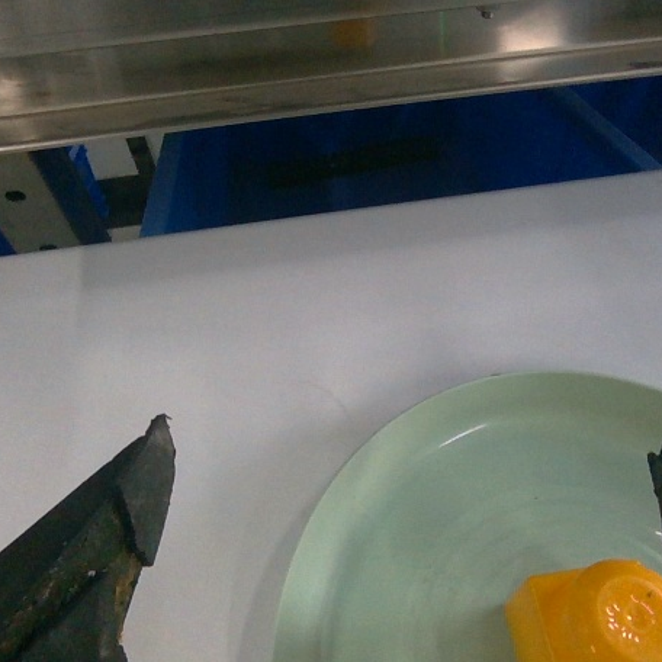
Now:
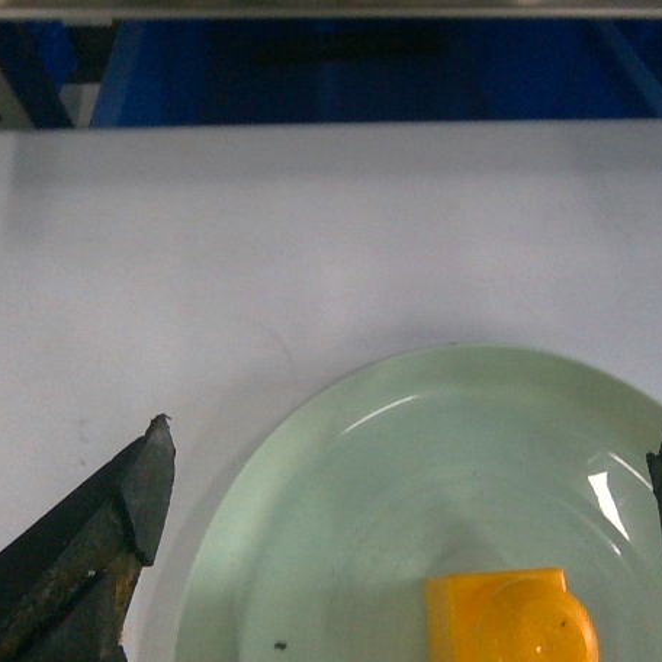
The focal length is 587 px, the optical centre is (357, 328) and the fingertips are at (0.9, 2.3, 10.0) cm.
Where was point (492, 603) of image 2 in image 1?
[576, 588]
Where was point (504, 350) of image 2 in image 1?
[545, 375]
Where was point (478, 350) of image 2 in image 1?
[520, 378]
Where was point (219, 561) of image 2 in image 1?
[300, 607]
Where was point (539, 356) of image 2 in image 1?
[579, 376]
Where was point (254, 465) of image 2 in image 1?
[323, 509]
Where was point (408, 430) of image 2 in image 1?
[466, 463]
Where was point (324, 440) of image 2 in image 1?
[386, 481]
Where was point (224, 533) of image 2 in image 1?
[302, 580]
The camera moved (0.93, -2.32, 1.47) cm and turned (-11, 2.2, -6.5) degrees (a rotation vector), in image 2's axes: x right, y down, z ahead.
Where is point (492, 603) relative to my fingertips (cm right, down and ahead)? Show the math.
Same point in image 1: (576, 588)
Lens distortion: small
With the camera's turn undone = (576, 588) rotated by (11, -2.2, 6.5) degrees = (515, 480)
Parallax in y = 480 − 603 = -123 px
Pixels from centre = 480 − 328 = 152 px
Depth = (focal length × move down − pixels from centre × move ahead) ÷ parallax = (587 × (-2.32) − 152 × 1.47) ÷ (-123) = (-1361.84 − 223.44) ÷ (-123) = -1585.28 ÷ (-123) = 12.9 cm
Right of the camera = (x − centre x) × depth ÷ focal length = (492 − 357) × 12.9 ÷ 587 = 3.0 cm
Down from the camera = (y − centre y) × depth ÷ focal length = (603 − 328) × 12.9 ÷ 587 = 6.0 cm
Offset = (right, down, depth) − fingertips = (3.0, 6.0, 12.9) − (0.9, 2.3, 10.0) = (2.1, 3.7, 2.9) cm
Would closing now pinch that exact spot? no
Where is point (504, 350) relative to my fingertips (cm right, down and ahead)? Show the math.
Same point in image 1: (545, 375)
Lens distortion: small
With the camera's turn undone = (545, 375) rotated by (11, -2.2, 6.5) degrees = (520, 282)
Parallax in y = 282 − 350 = -68 px
Pixels from centre = 282 − 328 = -46 px
Depth = (focal length × move down − pixels from centre × move ahead) ÷ parallax = (587 × (-2.32) − (-46) × 1.47) ÷ (-68) = (-1361.84 − (-67.62)) ÷ (-68) = -1294.22 ÷ (-68) = 19.0 cm
Right of the camera = (x − centre x) × depth ÷ focal length = (504 − 357) × 19.0 ÷ 587 = 4.8 cm
Down from the camera = (y − centre y) × depth ÷ focal length = (350 − 328) × 19.0 ÷ 587 = 0.7 cm
Offset = (right, down, depth) − fingertips = (4.8, 0.7, 19.0) − (0.9, 2.3, 10.0) = (3.9, -1.6, 9.0) cm
Would closing now pinch that exact spot? no
